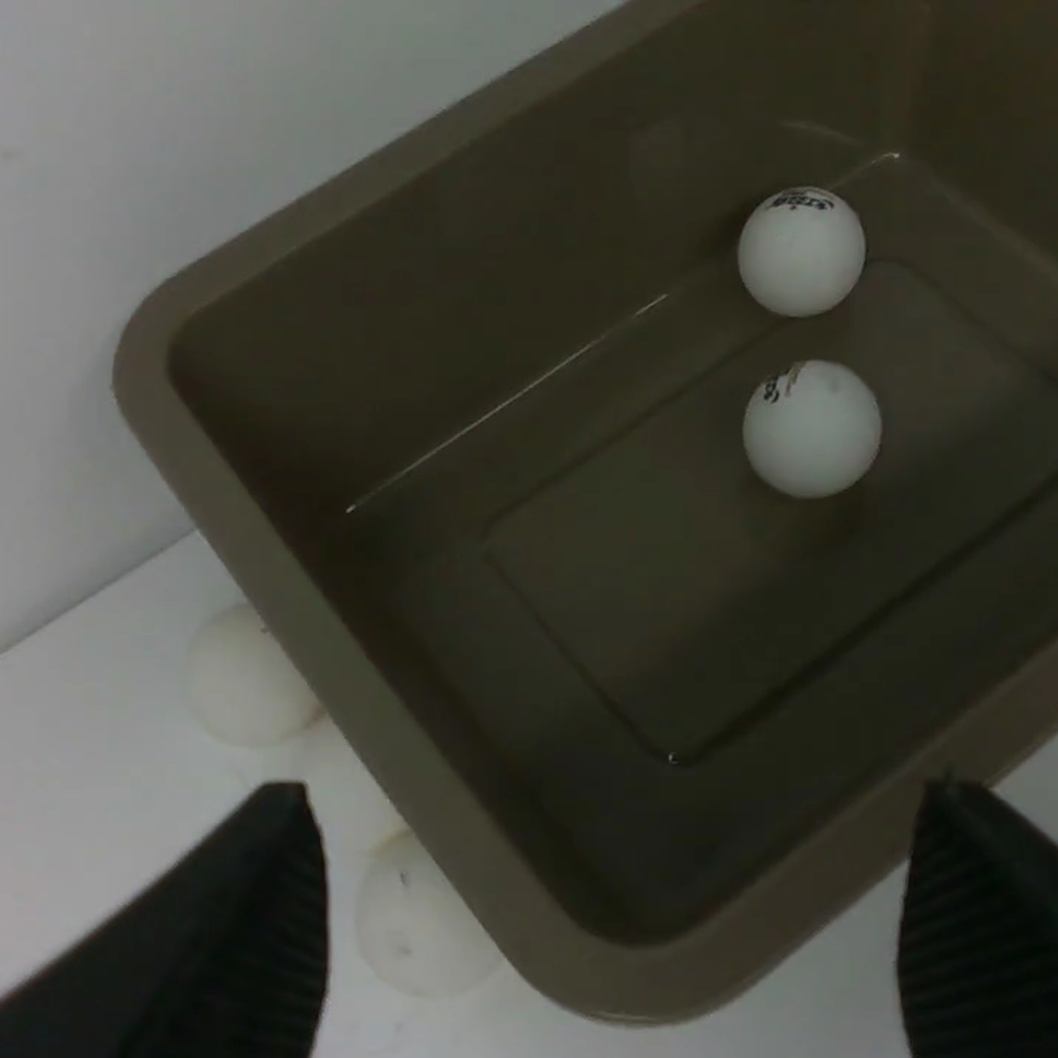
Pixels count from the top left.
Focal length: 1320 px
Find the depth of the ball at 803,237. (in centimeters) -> The estimated depth of the ball at 803,237 from the camera is 39.6 centimeters.
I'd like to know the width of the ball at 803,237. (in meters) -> Edge to edge, the ball at 803,237 spans 0.038 meters.
